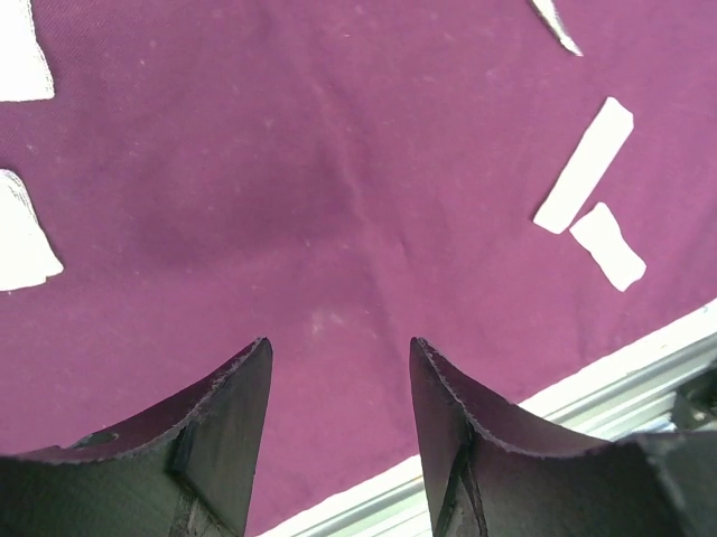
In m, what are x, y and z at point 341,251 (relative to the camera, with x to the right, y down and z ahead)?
(-0.012, -0.010, 0.208)

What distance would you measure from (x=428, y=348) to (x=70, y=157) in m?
0.142

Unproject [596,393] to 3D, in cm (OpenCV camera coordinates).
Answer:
(18.7, 9.8, 35.0)

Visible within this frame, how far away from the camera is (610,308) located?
0.295m

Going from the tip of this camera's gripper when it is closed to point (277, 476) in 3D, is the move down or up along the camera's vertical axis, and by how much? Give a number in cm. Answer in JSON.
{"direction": "down", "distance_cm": 10.3}

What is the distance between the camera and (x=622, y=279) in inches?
11.17

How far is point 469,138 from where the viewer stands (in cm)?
20.1

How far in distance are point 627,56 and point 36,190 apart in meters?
0.260

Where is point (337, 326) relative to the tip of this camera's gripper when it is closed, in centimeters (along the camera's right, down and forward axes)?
(-0.6, 0.4, 8.0)

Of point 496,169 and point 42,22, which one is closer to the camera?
point 42,22

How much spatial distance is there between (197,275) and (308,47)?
0.342 ft

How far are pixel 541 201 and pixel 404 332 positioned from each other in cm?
10.2

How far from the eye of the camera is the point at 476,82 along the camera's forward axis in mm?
189

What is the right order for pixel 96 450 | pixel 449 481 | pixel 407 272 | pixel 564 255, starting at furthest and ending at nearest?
pixel 564 255
pixel 407 272
pixel 449 481
pixel 96 450

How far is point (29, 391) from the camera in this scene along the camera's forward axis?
193 mm

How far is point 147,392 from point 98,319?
4.7 centimetres

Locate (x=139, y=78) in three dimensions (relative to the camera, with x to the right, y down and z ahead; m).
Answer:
(-0.078, -0.067, 0.149)

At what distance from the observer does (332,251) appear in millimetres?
206

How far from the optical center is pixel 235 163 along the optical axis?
173 millimetres

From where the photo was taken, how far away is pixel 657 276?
29.4 cm

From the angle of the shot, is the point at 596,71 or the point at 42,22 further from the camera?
the point at 596,71

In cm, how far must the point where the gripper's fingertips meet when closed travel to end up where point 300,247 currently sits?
6.6

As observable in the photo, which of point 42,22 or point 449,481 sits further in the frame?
point 42,22

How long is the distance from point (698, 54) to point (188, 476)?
0.283m

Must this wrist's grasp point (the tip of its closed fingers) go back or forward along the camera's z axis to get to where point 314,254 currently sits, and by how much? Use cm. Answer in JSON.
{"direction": "forward", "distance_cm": 5.6}

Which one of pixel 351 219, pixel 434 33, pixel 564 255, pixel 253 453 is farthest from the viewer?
pixel 564 255

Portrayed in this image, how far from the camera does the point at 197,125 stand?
0.162m
